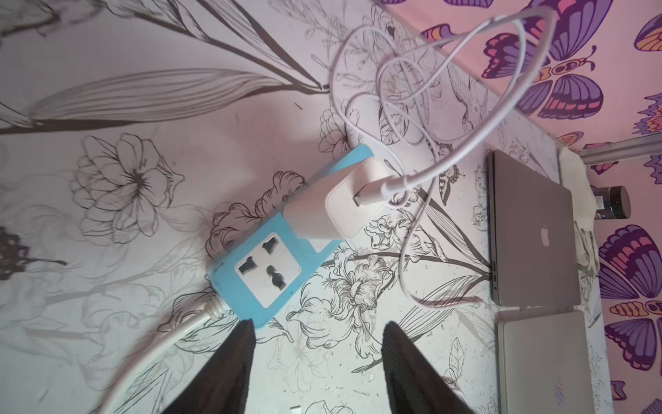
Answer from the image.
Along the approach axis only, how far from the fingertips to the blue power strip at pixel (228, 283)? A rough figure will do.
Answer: About 0.04m.
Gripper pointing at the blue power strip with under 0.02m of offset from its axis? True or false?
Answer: False.
